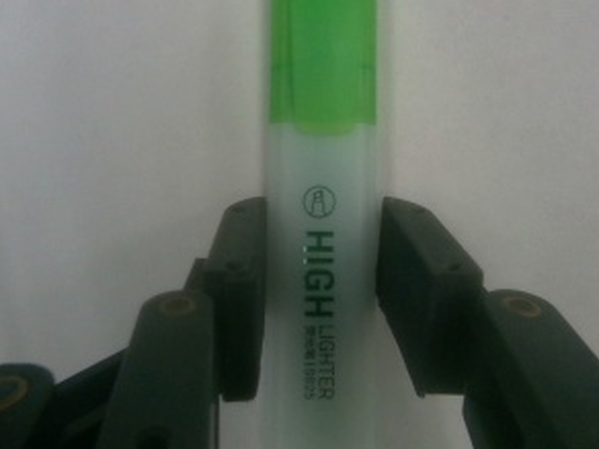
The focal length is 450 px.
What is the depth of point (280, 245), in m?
0.085
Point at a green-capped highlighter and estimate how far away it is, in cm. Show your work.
Pixel: (323, 197)
Opposite edges: (268, 202), (377, 203)
Apparent size = sqrt((377 - 268)^2 + (203 - 202)^2) = 109 px
Physical size: about 2.1 cm
Distance = focal length * physical size / apparent size = 450 * 2.1 / 109 = 8.7 cm
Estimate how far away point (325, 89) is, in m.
0.083
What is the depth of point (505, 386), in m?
0.057
